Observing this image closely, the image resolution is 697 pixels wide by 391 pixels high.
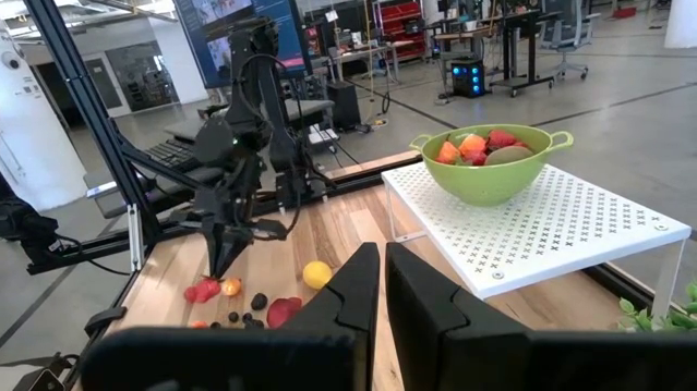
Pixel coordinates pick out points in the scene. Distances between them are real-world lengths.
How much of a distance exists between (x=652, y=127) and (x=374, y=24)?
352.3 cm

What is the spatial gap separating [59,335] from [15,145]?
99.35 inches

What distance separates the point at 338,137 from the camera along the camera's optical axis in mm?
3915

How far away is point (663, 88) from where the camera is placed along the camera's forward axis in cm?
339.4

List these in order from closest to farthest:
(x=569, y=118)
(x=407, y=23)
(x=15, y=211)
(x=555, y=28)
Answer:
(x=15, y=211), (x=569, y=118), (x=555, y=28), (x=407, y=23)

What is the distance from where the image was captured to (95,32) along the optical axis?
417.7cm

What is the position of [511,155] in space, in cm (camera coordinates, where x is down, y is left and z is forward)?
(-4.6, -18.4, 40.1)

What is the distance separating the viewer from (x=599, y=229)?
0.360m

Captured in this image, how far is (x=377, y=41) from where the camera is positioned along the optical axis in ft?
15.734

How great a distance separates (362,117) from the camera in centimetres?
437.2

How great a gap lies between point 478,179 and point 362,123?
12.671 ft

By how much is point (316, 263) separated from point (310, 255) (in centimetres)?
9.4

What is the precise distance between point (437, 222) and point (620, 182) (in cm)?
225.3

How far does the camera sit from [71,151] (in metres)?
3.681

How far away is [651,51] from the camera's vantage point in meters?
4.593

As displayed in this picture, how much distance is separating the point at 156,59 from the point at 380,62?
308.1cm

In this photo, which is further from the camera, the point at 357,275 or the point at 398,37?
the point at 398,37

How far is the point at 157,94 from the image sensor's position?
14.597 ft

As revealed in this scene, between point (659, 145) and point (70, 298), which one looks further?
point (659, 145)

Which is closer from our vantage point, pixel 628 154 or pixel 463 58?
pixel 628 154

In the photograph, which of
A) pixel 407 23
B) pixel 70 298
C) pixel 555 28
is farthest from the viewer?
pixel 407 23

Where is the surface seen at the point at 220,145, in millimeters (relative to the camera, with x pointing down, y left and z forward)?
(-71, 180, 502)

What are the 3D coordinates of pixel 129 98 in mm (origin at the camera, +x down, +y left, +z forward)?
(-1211, 2735, 4419)
